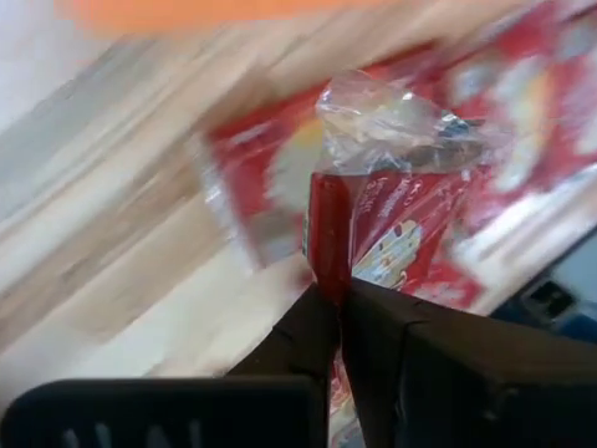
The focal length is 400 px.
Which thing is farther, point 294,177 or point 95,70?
point 294,177

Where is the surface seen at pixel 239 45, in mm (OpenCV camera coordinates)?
(-33, -98, 222)

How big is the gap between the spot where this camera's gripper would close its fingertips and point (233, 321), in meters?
0.217

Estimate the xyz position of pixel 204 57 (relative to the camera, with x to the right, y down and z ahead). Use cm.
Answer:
(-5.1, -8.9, 21.7)

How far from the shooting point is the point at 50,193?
211 millimetres

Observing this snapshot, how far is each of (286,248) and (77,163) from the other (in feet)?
0.483

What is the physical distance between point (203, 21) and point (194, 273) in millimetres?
155

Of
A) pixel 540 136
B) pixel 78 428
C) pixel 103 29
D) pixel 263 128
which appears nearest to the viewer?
pixel 78 428

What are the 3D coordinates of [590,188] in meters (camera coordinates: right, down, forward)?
(0.330, -0.040, 0.454)

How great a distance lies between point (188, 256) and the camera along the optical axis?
266 mm

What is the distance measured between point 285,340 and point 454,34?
0.955ft

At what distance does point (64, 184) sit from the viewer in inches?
8.36

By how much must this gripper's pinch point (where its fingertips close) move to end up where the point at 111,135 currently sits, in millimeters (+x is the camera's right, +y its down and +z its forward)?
(-109, -68, 103)

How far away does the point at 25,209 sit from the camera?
209 mm

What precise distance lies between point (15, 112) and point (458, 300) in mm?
414

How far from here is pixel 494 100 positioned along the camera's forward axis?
331mm

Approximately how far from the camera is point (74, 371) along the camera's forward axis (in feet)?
0.859

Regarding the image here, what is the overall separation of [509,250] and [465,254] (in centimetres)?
7.2

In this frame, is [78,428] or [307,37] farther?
[307,37]

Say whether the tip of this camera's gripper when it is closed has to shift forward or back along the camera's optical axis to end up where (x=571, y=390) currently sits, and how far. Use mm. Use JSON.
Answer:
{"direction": "back", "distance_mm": 74}

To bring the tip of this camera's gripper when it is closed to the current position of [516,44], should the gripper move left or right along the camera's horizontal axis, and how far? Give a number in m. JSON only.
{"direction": "right", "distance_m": 0.163}

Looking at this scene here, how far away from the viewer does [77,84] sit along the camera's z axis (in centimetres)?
19.6

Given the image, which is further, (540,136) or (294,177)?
(540,136)

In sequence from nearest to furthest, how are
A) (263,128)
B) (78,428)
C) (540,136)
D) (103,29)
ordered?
(78,428)
(103,29)
(263,128)
(540,136)

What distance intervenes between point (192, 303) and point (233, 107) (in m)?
0.140

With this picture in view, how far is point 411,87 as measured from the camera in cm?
28.9

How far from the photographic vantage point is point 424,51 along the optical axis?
11.08 inches
